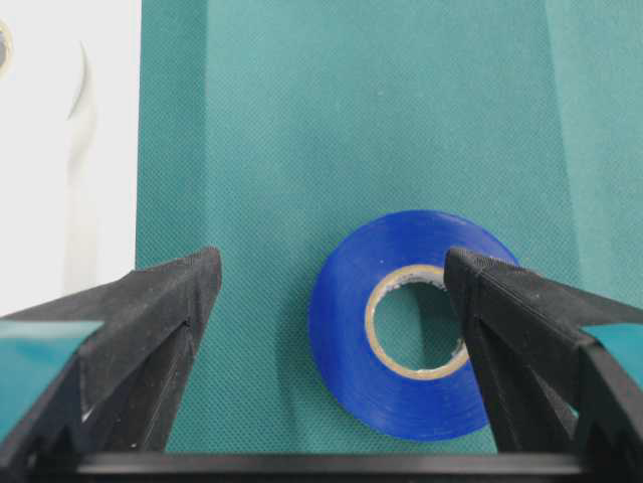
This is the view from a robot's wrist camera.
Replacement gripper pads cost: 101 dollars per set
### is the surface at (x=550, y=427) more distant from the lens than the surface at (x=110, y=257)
Nope

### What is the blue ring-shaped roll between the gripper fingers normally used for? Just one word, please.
Sticking

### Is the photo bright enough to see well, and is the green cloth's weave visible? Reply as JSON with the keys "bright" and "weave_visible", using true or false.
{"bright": true, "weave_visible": true}

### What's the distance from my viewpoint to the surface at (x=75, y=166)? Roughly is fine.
Estimated at 245 mm.

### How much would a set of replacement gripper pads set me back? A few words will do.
101 dollars per set

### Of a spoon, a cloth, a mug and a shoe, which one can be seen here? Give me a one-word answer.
Cloth

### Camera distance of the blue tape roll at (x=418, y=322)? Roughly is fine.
226 mm from the camera.

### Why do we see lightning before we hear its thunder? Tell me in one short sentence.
Light travels much faster than sound.

